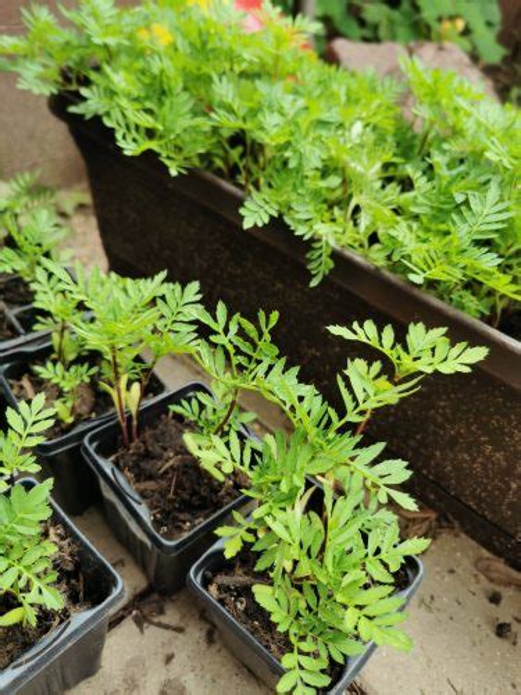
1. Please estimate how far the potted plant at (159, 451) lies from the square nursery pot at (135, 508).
approx. 4.3 centimeters
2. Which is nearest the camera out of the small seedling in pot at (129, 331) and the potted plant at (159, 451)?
the small seedling in pot
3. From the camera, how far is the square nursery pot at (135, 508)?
approx. 50.7 centimeters
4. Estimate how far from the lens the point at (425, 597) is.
approx. 57.3 centimeters
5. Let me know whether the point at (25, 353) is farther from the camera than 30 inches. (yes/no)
no
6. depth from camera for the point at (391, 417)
approx. 58.0 centimeters
